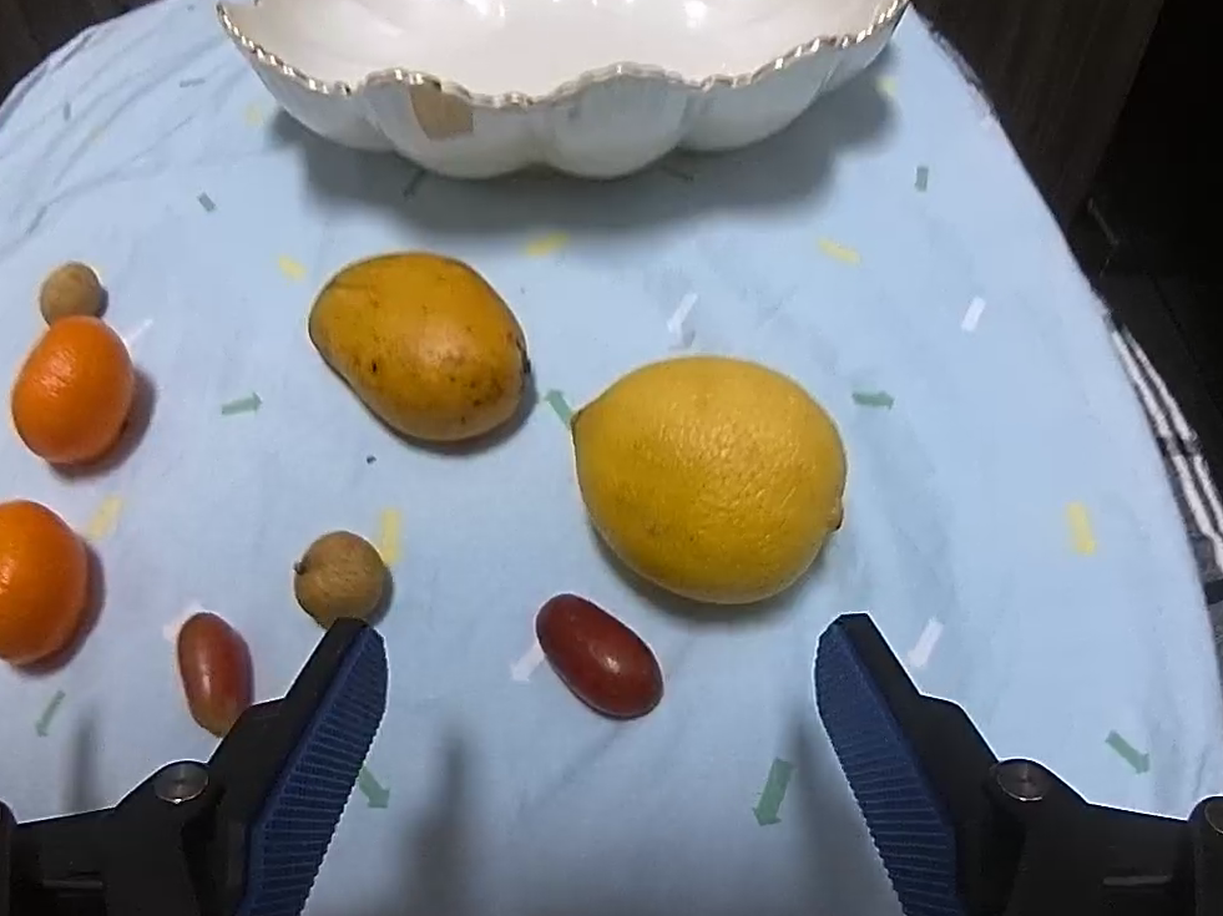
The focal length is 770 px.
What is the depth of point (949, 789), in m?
0.07
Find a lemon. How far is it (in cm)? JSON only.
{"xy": [709, 467], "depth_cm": 15.1}
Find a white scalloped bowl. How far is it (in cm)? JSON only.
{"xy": [633, 6], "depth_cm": 34.6}
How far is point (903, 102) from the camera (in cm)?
29.0
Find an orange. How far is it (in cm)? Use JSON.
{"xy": [16, 580], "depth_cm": 15.7}
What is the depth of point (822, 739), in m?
0.16
